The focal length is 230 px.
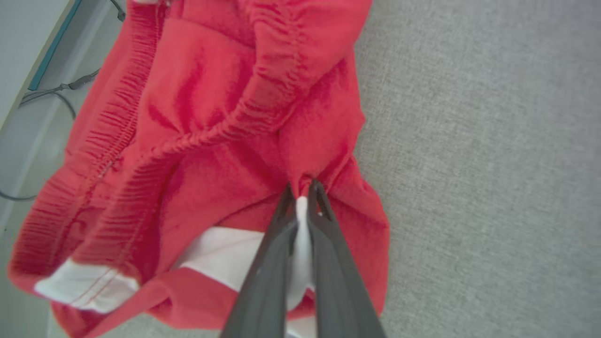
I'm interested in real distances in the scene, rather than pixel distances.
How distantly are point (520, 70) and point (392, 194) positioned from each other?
69 millimetres

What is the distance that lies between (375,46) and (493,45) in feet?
0.150

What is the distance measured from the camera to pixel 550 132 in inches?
3.14

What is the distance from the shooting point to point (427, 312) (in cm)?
8.2

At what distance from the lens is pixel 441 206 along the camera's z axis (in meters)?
0.082

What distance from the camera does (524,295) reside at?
7.9 cm

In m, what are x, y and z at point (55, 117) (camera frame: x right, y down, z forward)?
(-0.538, -0.134, 0.464)

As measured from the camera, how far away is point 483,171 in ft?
0.266

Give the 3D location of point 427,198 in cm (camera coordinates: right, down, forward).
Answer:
(4.7, 0.7, 8.3)

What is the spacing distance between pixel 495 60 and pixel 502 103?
0.056ft

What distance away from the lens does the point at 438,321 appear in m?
0.081

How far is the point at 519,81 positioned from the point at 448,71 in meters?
0.027

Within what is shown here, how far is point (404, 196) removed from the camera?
0.276 feet

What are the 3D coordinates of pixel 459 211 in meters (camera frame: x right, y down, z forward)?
(0.059, 0.012, 0.081)

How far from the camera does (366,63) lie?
3.47 inches

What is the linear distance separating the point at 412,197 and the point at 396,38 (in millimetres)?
62

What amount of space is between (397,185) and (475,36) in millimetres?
66

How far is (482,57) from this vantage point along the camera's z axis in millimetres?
83
